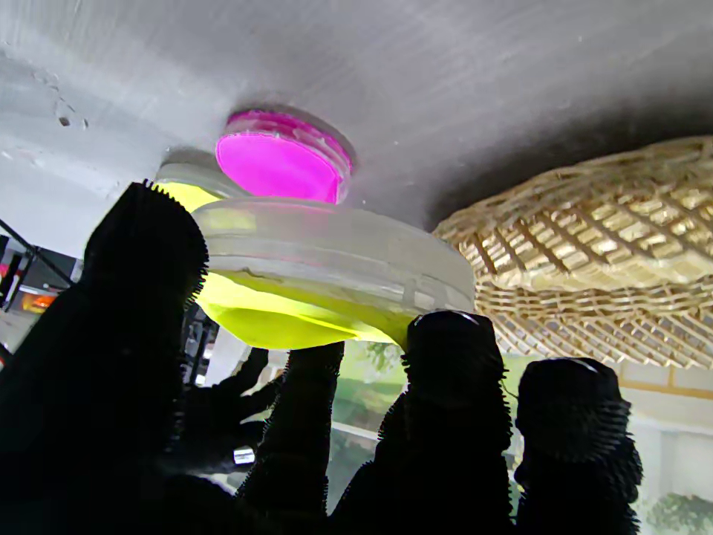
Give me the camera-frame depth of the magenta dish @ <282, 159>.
26.0cm.
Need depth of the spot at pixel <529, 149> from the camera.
22.8cm.
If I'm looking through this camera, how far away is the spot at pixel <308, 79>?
21.6cm.
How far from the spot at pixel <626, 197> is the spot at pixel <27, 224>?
85.1cm.
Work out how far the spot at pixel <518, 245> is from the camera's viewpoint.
21.5cm.
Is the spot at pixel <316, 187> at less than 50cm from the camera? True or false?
True.
